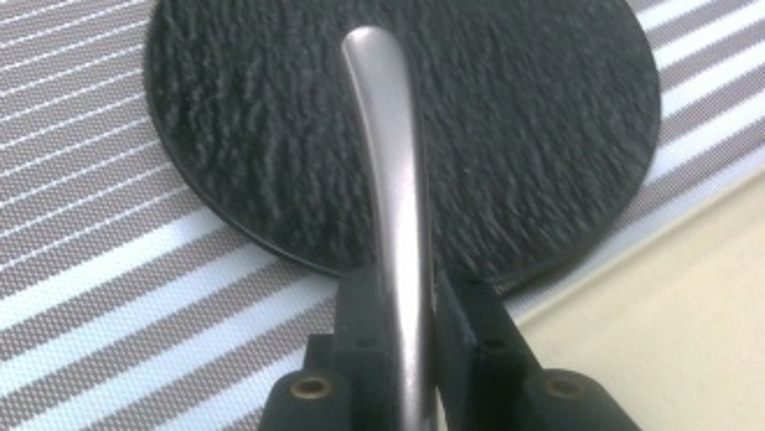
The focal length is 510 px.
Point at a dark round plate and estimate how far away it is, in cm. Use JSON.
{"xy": [534, 68], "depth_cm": 22.1}
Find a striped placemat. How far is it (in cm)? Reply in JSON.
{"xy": [89, 325], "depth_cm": 17.5}
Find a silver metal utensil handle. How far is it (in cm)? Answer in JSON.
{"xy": [374, 54], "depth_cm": 11.6}
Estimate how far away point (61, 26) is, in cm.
22.3
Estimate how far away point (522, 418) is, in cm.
7.1
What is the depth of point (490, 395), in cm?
7.4
